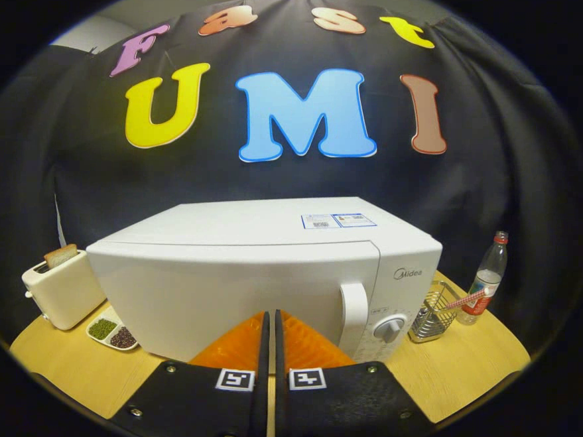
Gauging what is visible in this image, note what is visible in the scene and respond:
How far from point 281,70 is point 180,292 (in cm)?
61.2

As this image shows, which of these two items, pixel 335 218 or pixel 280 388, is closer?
pixel 280 388

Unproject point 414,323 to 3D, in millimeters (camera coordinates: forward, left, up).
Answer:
(296, -222, -209)

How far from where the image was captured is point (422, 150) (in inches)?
19.18

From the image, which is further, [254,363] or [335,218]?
[335,218]

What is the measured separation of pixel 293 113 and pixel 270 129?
0.074m

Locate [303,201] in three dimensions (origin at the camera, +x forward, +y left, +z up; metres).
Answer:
(0.362, -0.020, 0.032)

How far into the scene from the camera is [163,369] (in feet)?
0.178

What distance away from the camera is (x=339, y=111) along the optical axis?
47.5 centimetres

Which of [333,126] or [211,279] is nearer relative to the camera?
[211,279]

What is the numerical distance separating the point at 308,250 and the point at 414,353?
309 millimetres

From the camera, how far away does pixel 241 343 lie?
0.095m

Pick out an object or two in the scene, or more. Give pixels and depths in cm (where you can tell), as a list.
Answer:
- bottle (489, 278)
- toaster (60, 288)
- table (65, 368)
- wire basket (432, 315)
- round dial (390, 327): 18.4 cm
- microwave (244, 278): 16.2 cm

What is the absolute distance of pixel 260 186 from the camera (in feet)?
1.732

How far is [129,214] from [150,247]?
513 millimetres

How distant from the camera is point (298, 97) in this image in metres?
0.470

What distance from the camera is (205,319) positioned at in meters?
0.181

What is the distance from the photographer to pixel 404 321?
0.185m
